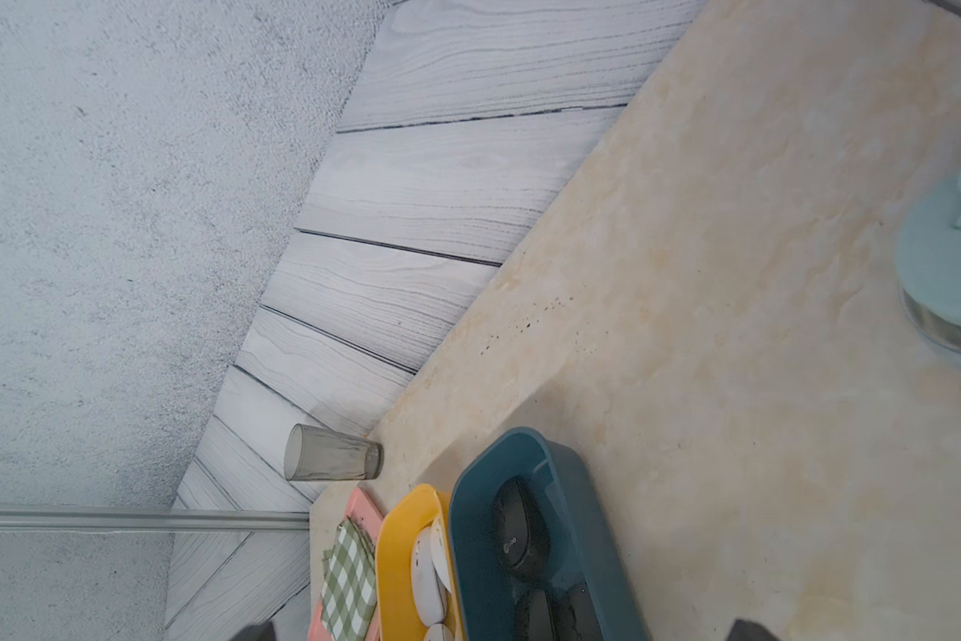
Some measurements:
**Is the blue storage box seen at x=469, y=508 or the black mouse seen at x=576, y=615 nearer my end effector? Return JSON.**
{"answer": "black mouse"}

